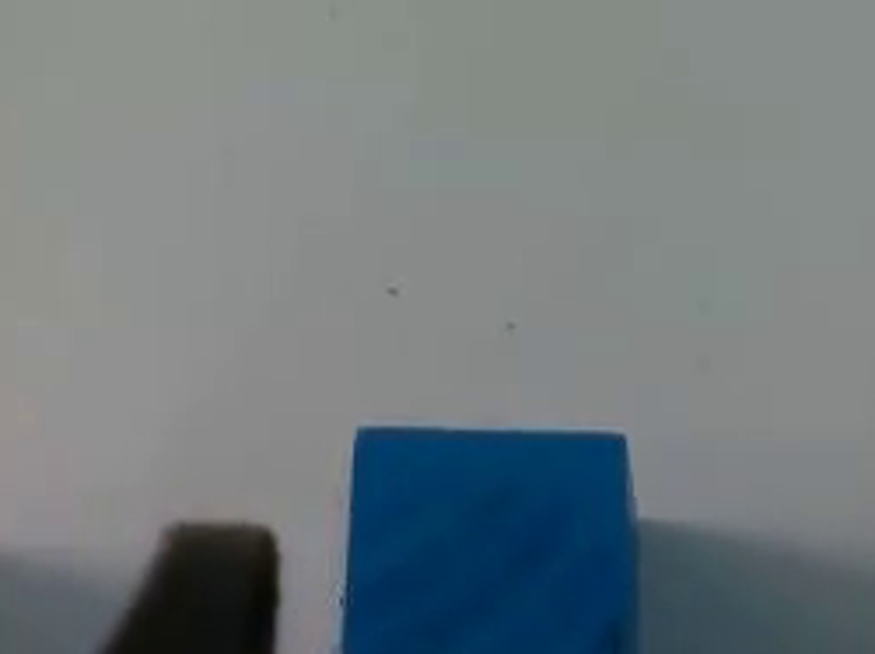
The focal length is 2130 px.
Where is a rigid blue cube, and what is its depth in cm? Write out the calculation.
Position in the image: (488, 652)
Edge pixels: (345, 595), (636, 603)
Size in the image = √((636 − 345)² + (603 − 595)²) = 291 px
Real size ≈ 5.0 cm
Distance from the camera = focal length × real size ÷ size in the image = 2130 × 5.0 ÷ 291 = 36.6 cm
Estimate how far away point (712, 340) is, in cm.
44.0
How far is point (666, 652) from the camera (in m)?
0.41
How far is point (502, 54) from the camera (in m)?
0.48
